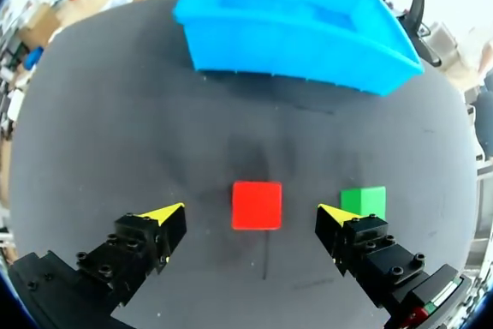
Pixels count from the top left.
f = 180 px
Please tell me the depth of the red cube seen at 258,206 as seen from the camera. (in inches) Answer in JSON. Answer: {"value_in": 4.1}
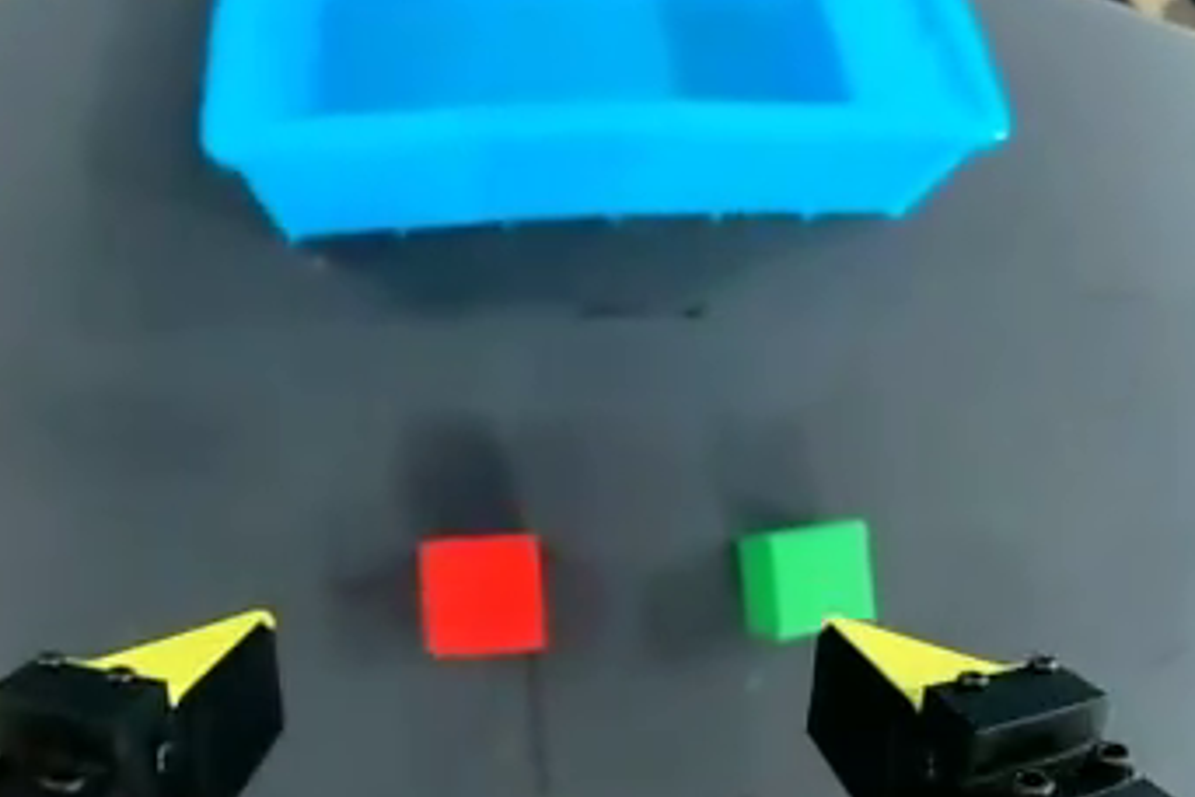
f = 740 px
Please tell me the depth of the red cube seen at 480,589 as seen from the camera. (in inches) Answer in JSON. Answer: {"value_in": 7.2}
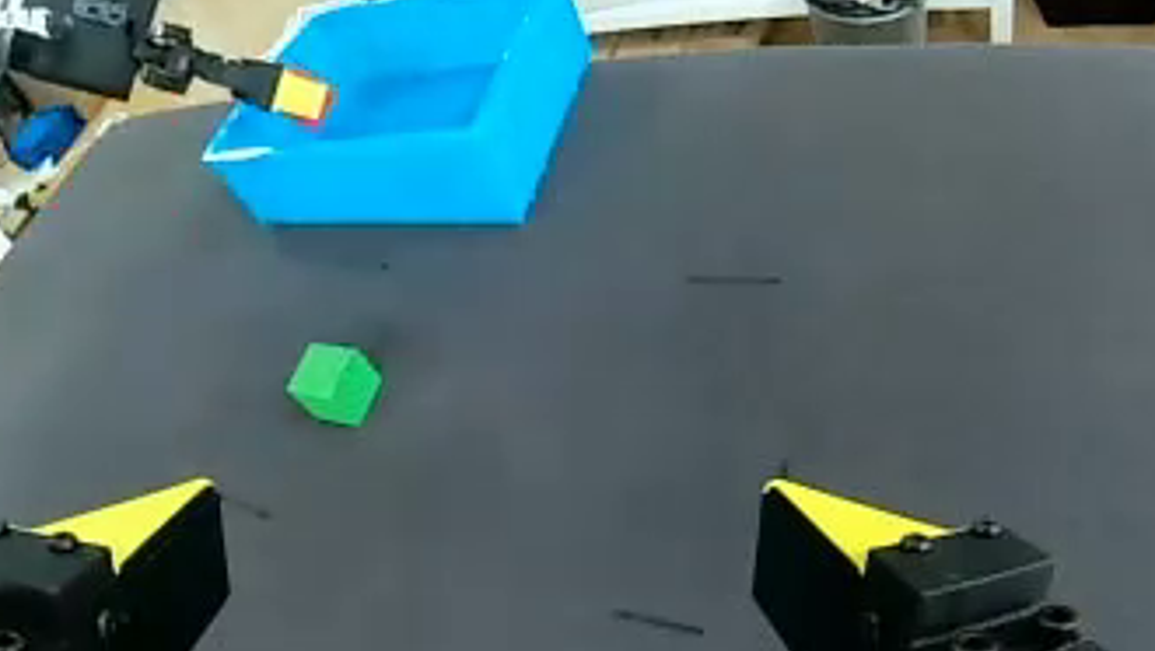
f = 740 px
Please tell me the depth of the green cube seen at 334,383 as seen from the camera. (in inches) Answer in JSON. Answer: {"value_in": 13.7}
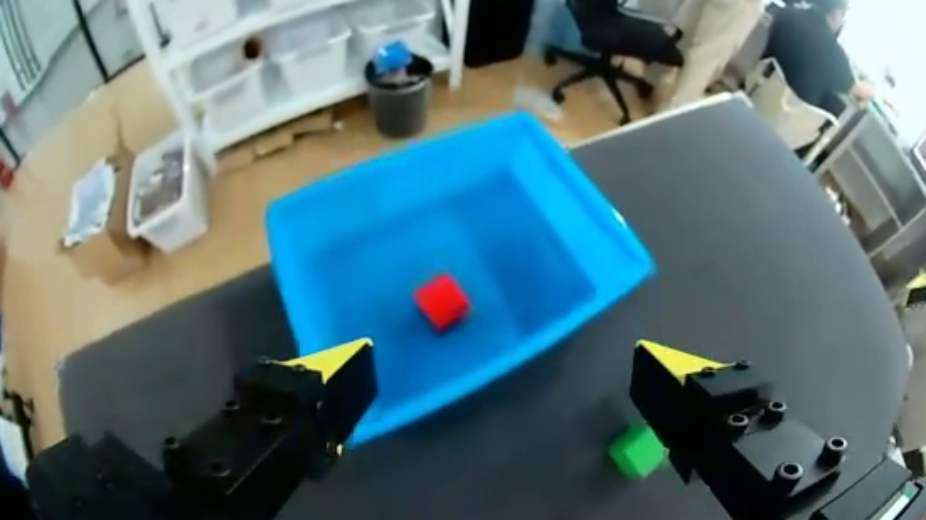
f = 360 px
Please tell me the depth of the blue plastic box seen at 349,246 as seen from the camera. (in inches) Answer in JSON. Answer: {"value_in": 10.8}
